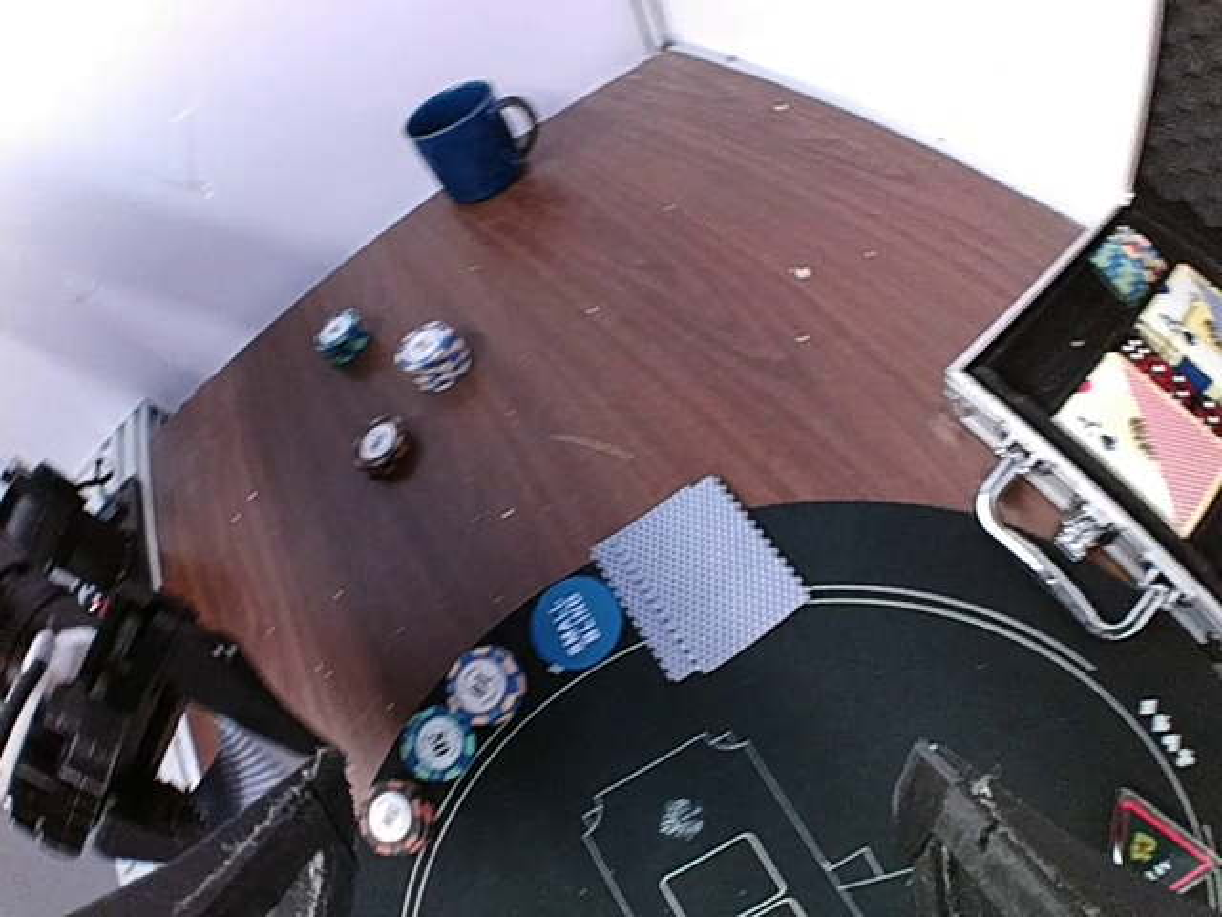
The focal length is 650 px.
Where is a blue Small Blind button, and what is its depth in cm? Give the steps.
Position in the image: (573, 623)
Opposite edges: (535, 651), (616, 597)
Span in pixels = sqrt((616 - 535)^2 + (651 - 597)^2) = 97 px
True span: about 5.0 cm
Distance from the camera = focal length * true span / span in pixels = 650 * 5.0 / 97 = 33.5 cm
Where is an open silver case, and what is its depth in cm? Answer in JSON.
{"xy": [1127, 383], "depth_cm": 26.5}
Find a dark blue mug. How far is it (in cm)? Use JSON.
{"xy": [464, 140], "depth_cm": 49.0}
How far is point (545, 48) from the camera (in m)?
0.60
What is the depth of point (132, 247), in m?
0.49
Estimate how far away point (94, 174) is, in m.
0.42
